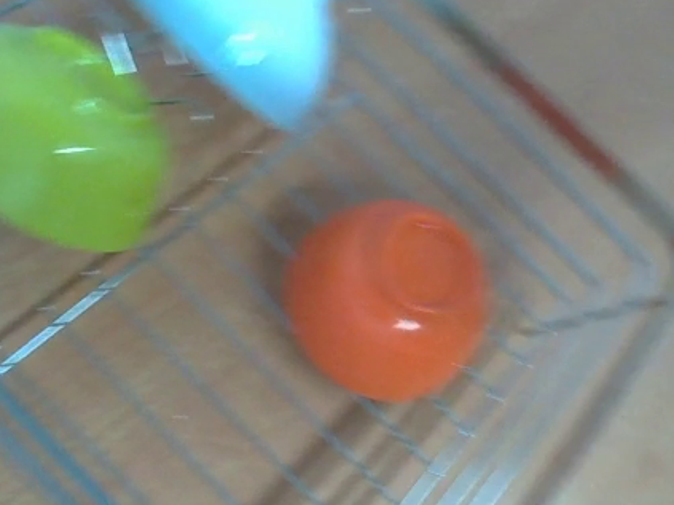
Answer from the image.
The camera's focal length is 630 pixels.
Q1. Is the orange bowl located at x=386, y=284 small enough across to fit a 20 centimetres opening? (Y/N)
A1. Y

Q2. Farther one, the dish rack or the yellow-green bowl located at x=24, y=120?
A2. the dish rack

